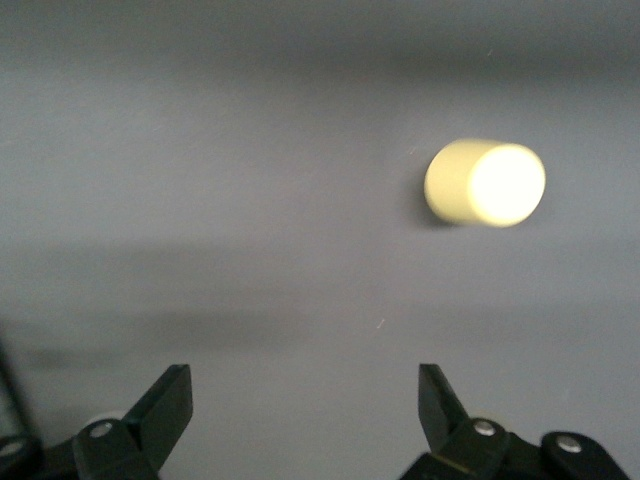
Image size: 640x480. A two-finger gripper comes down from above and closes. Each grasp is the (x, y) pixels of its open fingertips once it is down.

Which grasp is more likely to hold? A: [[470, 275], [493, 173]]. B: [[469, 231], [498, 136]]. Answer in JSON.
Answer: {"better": "B", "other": "finger_hits_object"}

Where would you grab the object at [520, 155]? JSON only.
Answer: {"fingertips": [[474, 235], [491, 129]]}

